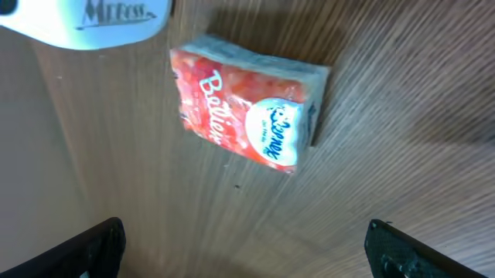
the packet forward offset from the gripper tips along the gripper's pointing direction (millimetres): 31
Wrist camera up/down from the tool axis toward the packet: up
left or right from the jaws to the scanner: left
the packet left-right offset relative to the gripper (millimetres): 1 to the right
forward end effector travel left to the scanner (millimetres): 47
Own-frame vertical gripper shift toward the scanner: up
